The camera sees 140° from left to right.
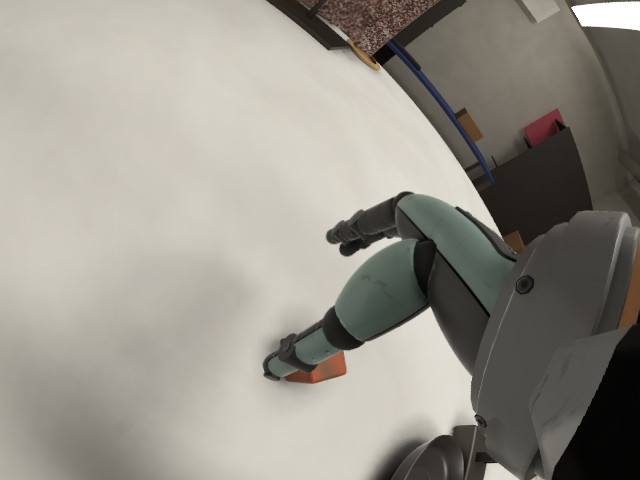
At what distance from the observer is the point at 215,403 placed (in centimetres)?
18.0

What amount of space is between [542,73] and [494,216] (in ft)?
7.99

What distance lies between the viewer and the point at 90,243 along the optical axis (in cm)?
15.9

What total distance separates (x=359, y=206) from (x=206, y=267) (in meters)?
0.27

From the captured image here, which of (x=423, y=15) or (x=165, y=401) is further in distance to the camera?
(x=423, y=15)

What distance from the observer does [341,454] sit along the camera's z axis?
22.6 centimetres

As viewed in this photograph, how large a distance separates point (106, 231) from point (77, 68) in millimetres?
241

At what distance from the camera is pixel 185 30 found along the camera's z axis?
1.052 feet

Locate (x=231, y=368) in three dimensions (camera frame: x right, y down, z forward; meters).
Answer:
(-0.078, 0.113, 0.203)

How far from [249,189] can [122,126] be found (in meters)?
0.17

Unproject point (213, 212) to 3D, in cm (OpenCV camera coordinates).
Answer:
(-10.9, -2.8, 25.2)

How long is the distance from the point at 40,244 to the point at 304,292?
0.27 m

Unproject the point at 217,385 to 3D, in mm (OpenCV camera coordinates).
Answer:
(-87, 124, 188)

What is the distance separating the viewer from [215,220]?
0.25 metres

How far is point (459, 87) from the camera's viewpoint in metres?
3.03

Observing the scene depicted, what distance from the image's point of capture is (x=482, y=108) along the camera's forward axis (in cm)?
308.6

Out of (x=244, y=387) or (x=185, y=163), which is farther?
(x=185, y=163)

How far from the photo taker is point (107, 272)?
16.3cm

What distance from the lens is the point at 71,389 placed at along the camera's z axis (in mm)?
108

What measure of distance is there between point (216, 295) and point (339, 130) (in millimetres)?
403

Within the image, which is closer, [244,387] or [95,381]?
[95,381]

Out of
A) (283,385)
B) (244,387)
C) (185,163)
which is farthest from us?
(185,163)

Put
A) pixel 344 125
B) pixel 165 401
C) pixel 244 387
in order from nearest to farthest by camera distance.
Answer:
1. pixel 165 401
2. pixel 244 387
3. pixel 344 125
